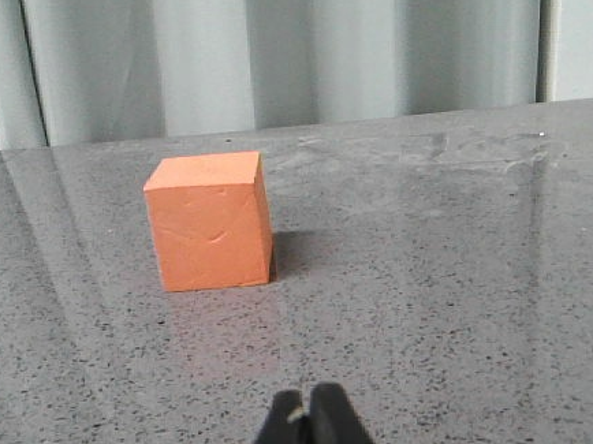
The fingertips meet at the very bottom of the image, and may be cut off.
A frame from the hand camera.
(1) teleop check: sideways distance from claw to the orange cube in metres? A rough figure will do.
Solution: left: 0.06 m
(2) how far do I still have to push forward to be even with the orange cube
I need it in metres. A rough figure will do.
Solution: 0.25 m
